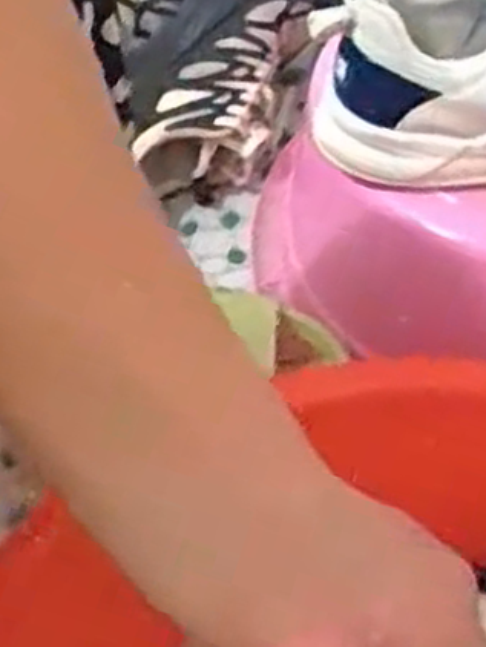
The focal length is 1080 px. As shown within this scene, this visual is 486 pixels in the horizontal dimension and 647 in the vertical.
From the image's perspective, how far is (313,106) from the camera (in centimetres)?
62.0

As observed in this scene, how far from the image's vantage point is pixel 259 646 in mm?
304

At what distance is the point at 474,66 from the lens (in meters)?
0.559

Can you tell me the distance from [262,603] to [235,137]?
562 mm

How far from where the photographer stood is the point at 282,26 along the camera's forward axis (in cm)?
86.2

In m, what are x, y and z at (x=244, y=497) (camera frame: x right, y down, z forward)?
(0.001, 0.045, 0.292)

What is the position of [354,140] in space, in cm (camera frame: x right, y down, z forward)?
(6.5, -10.6, 61.7)

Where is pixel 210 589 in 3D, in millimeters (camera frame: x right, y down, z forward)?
(-8, 69, 296)

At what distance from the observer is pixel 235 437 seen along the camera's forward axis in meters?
0.288

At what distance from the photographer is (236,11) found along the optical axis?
2.766 ft

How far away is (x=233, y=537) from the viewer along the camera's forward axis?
0.963 ft

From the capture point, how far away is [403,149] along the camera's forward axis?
607mm

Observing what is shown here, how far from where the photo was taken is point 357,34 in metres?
0.574
